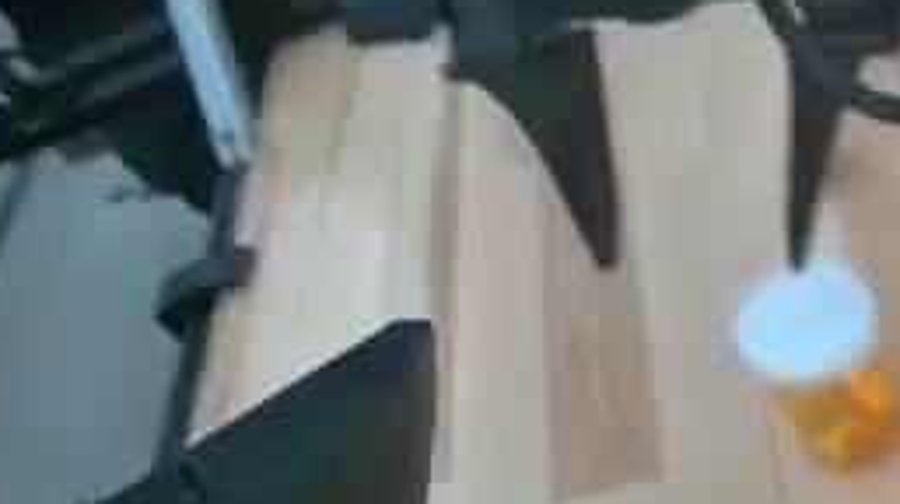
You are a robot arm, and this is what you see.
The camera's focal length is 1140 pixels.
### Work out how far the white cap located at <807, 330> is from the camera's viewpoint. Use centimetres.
35.7 cm

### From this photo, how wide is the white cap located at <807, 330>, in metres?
0.045 m

